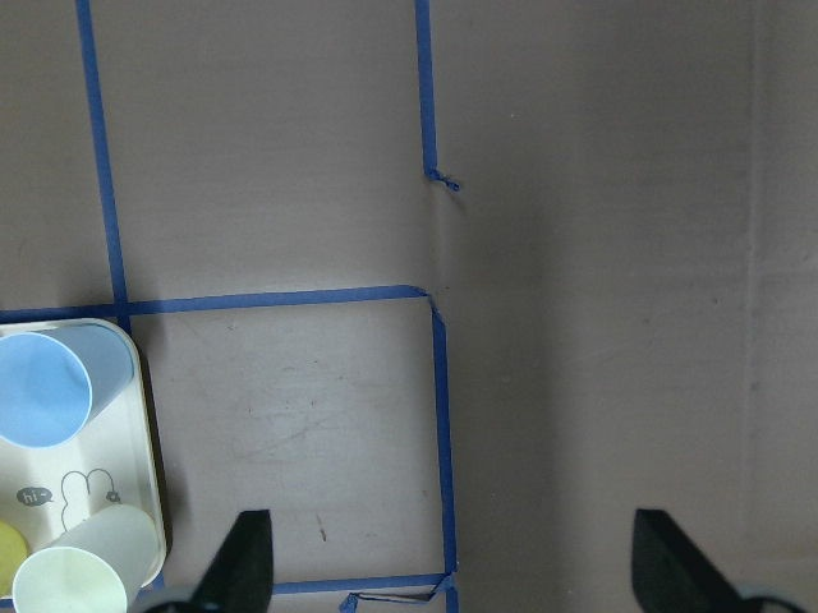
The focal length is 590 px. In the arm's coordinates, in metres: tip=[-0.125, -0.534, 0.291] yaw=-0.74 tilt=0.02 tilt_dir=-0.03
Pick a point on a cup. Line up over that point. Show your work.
Cup: pixel (64, 373)
Where the gripper would land: (426, 344)
Error right in the image ≈ -0.275 m
Error up in the image ≈ -0.016 m
Image right, in the arm's axes = (cos(yaw), sin(yaw)) = (cos(-0.74), sin(-0.74)) = (0.738, -0.674)
Image up, in the arm's axes = (-sin(yaw), cos(yaw)) = (0.674, 0.738)
Move = error right * image right + error up * image up = -0.275 * (0.738, -0.674) + (-0.016) * (0.674, 0.738) = (-0.214, 0.174) m
Target = tip + move = (-0.125, -0.534) + (-0.214, 0.174) = (-0.339, -0.360) m
Length of the move = sqrt((-0.214)^2 + 0.174^2) = 0.276 m
Already lined up (within 0.02 m)? 0.276 >= 0.02, so no
